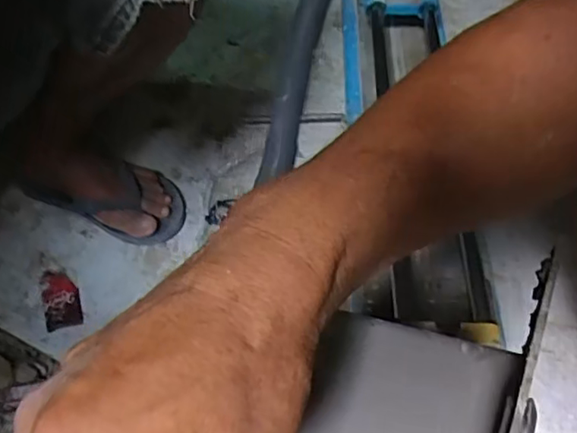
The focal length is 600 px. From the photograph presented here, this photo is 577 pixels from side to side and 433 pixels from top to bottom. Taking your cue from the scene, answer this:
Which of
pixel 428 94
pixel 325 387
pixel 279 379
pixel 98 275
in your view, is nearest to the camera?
pixel 279 379

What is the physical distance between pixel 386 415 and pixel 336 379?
31 mm

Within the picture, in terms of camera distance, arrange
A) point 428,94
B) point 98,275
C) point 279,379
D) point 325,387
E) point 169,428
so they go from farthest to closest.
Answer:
1. point 98,275
2. point 325,387
3. point 428,94
4. point 279,379
5. point 169,428

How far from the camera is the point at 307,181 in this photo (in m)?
0.23

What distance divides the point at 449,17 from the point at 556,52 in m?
0.86

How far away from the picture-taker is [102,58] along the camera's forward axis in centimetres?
52.6

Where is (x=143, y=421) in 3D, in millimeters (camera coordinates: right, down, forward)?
(-40, 57, 166)

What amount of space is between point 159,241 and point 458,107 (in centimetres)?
58.2

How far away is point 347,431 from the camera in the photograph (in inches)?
11.15

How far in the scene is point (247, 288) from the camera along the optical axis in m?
0.20

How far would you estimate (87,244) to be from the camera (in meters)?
0.78

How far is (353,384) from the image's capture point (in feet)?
0.98

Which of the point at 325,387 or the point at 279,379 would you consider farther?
the point at 325,387

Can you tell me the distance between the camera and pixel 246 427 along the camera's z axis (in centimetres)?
17.7

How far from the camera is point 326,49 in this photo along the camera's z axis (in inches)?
40.13

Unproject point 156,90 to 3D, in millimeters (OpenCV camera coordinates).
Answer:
(-208, -200, 948)

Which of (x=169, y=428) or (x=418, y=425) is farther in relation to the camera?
(x=418, y=425)

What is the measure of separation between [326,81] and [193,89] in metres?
0.21

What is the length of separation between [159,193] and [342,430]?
56.5cm

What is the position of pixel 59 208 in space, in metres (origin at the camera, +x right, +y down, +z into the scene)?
(-0.313, -0.011, 0.818)

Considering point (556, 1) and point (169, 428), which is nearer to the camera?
point (169, 428)

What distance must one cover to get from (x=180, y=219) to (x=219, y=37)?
0.37 m

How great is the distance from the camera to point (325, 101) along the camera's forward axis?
3.027 ft
